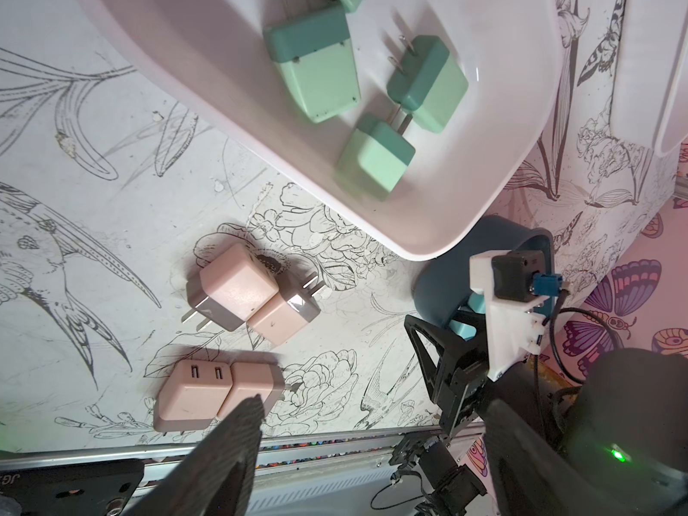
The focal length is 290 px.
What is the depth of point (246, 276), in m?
0.193
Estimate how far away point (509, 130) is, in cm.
22.9
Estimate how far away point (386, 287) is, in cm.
31.1
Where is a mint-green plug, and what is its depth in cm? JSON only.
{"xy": [310, 43], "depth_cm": 14.7}
